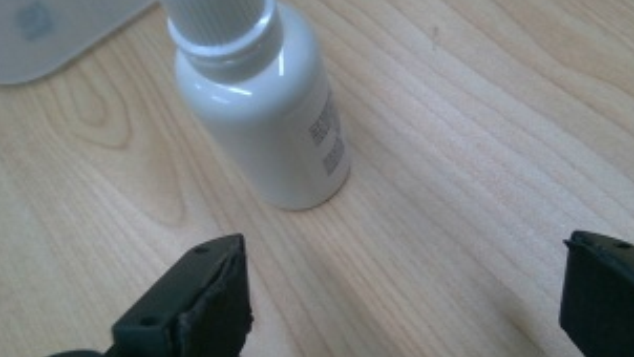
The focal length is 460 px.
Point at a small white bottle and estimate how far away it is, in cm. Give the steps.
Location: (252, 85)
Edge pixels: (188, 103), (323, 64)
Size in pixels = sqrt((323 - 188)**2 + (103 - 64)**2) = 141 px
Real size ~ 2.9 cm
Distance from the camera = focal length * real size / size in pixels = 460 * 2.9 / 141 = 9.5 cm
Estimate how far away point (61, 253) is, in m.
0.138
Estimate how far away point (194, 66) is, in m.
0.086
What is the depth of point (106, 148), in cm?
14.9
